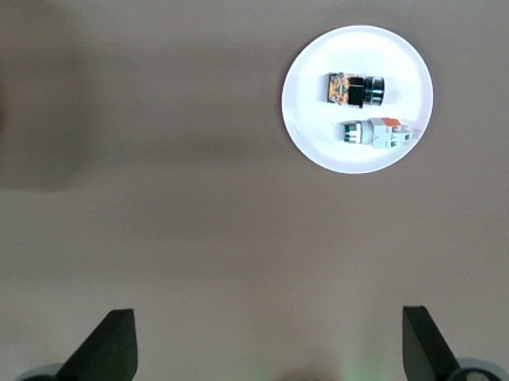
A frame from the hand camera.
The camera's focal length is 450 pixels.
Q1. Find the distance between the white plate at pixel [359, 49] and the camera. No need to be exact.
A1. 54 cm.

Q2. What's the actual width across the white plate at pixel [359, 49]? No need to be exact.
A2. 18 cm.

